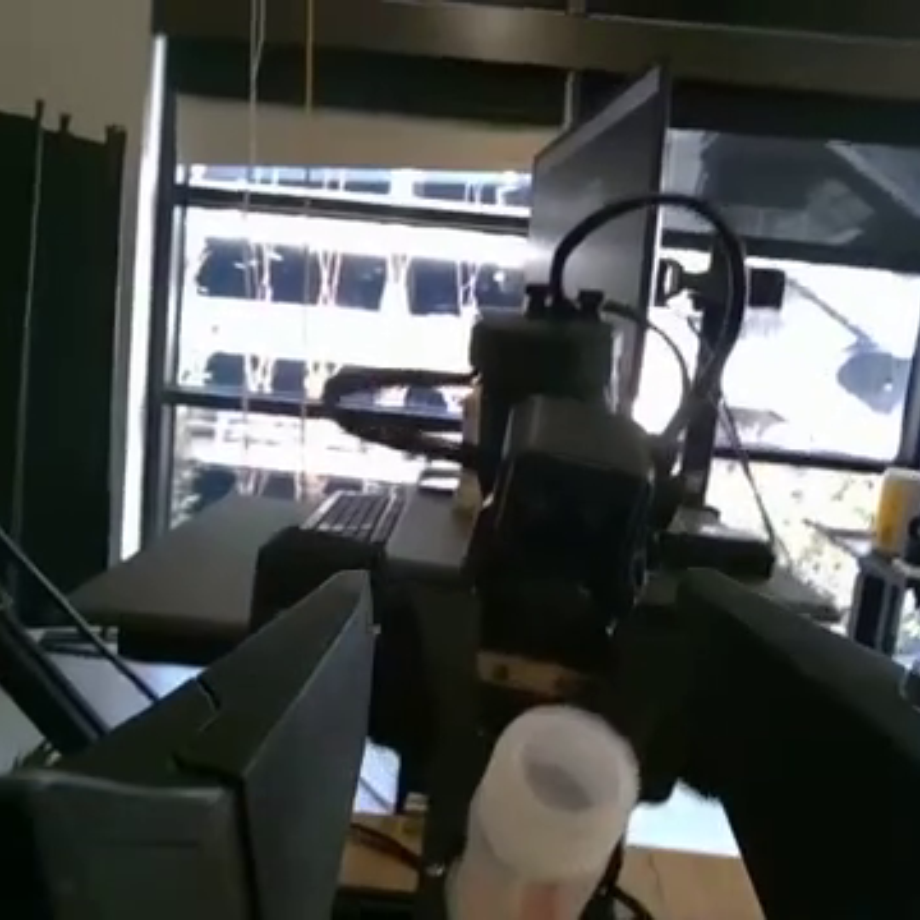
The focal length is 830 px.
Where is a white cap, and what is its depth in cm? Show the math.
Position in the image: (558, 790)
Edges: (490, 766), (624, 822)
Apparent size = √((624 - 490)² + (822 - 766)²) = 145 px
True size ≈ 3.3 cm
Depth = focal length · true size / apparent size = 830 · 3.3 / 145 = 18.9 cm
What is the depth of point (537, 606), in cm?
26.6
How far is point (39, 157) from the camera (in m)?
2.73
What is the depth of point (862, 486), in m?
3.50
